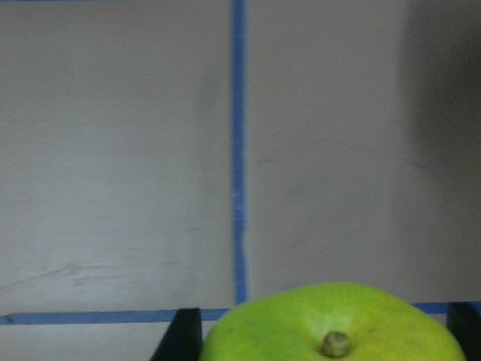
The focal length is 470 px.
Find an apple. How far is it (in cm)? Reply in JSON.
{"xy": [342, 338], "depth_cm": 15.2}
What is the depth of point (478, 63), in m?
0.34
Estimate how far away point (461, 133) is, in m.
0.35
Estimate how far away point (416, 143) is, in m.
0.35
